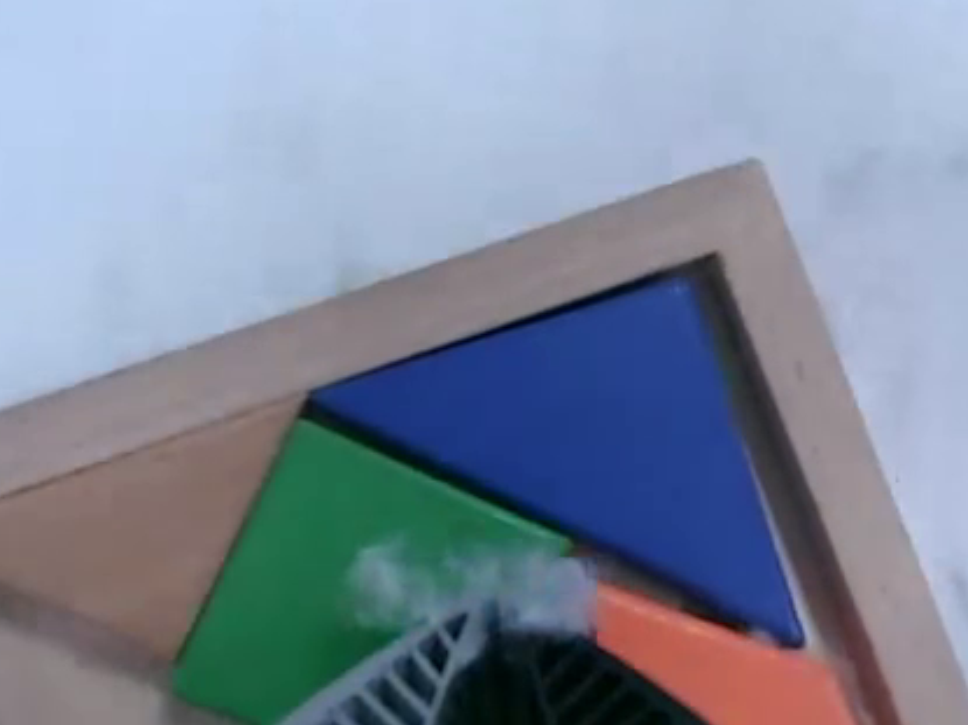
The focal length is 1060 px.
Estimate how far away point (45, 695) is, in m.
0.112
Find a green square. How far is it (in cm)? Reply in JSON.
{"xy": [283, 630], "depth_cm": 11.2}
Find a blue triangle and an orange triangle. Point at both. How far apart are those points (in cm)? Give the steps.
Blue triangle: at (584, 416), depth ≈ 11.4 cm
Orange triangle: at (122, 539), depth ≈ 11.2 cm
Difference across the image ≈ 5.0 cm
Depth difference = 11.4 - 11.2 = 0.2 cm
Total distance = √(difference across the image² + depth difference²) = √(5.0² + 0.2²) = 5.0 cm
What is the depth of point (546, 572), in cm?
11.2
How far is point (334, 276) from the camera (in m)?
0.118
